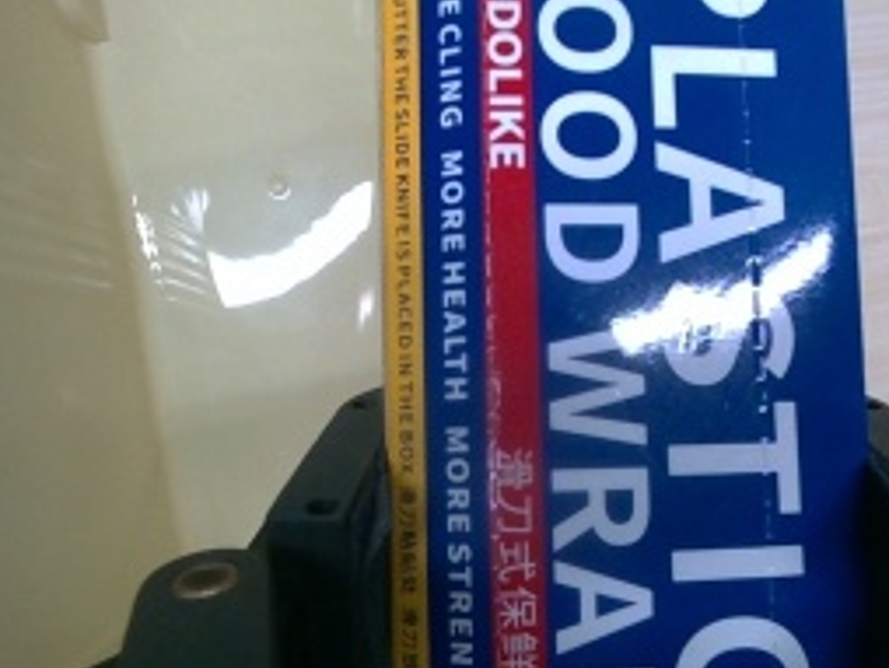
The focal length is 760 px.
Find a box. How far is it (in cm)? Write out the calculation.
Position in the image: (621, 313)
Opposite edges: (389, 394), (862, 385)
Apparent span = sqrt((862 - 389)^2 + (394 - 385)^2) = 473 px
True span: about 5.3 cm
Depth = focal length * true span / apparent span = 760 * 5.3 / 473 = 8.5 cm
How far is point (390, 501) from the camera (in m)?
0.082
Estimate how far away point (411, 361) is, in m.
0.083
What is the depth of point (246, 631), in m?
0.060
